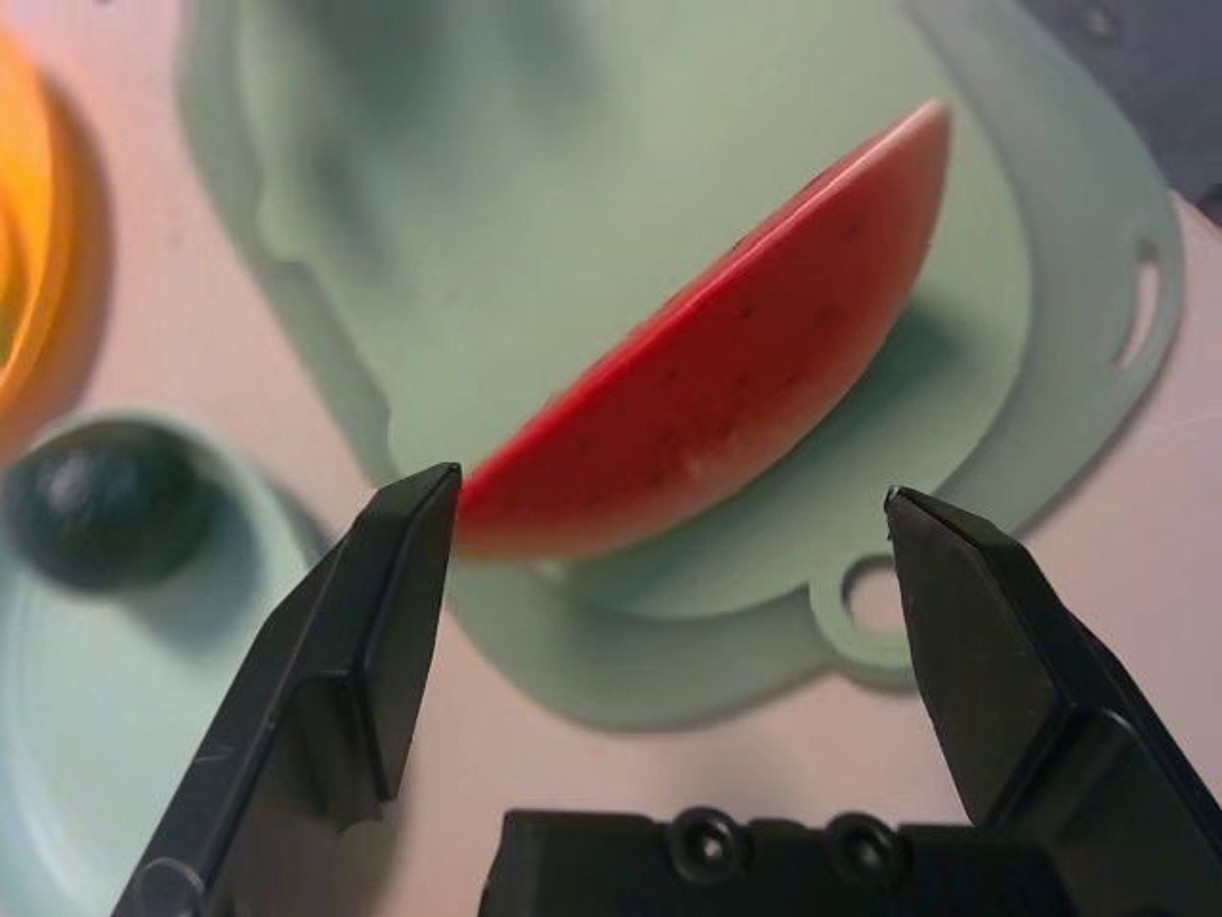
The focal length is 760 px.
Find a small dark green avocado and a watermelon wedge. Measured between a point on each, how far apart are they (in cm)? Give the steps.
Small dark green avocado: at (107, 507), depth ≈ 24.8 cm
Watermelon wedge: at (745, 362), depth ≈ 15.9 cm
Offset in the image plane ≈ 19.8 cm
Depth offset = 24.8 - 15.9 = 8.9 cm
Total distance = √(offset in the image plane² + depth offset²) = √(19.8² + 8.9²) = 21.7 cm
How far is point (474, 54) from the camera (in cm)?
25.9
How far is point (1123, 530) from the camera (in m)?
0.168
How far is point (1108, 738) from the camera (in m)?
0.075
